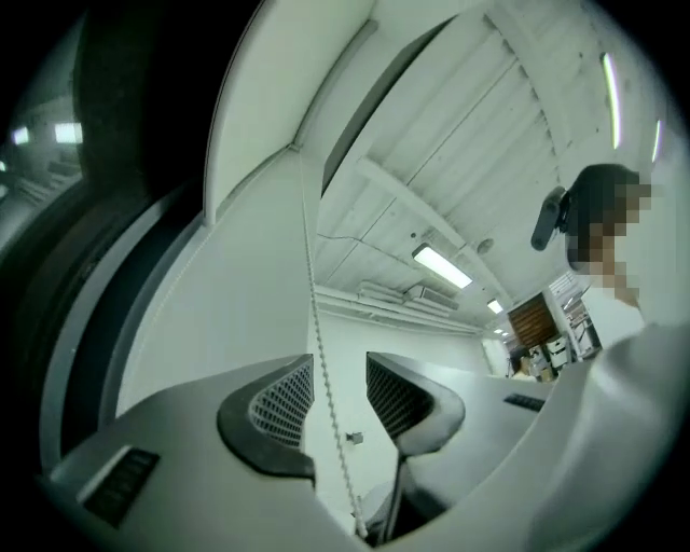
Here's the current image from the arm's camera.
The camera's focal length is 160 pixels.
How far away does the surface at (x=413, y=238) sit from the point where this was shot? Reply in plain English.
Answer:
The range from the camera to the surface at (x=413, y=238) is 1751 millimetres.
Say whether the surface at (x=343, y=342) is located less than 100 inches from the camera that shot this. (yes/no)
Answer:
yes
